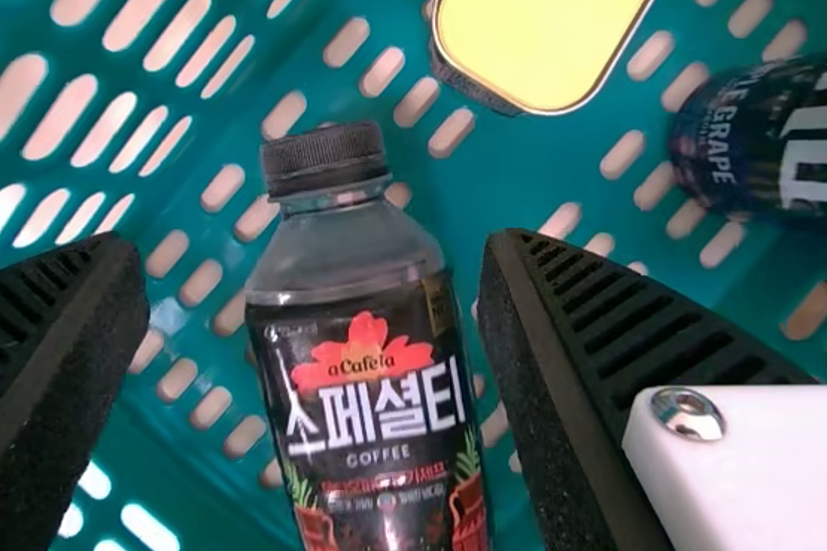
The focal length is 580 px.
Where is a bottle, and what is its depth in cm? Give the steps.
Position in the image: (352, 322)
Endpoints: (259, 373), (461, 333)
Size in pixels = √((461 − 259)² + (373 − 333)²) = 206 px
Physical size ≈ 6.0 cm
Distance from the camera = focal length × physical size / size in pixels = 580 × 6.0 / 206 = 16.9 cm
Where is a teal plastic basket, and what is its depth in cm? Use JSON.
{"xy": [108, 17], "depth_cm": 12.8}
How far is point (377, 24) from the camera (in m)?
0.223
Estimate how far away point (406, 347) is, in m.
0.162
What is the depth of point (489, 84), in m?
0.177
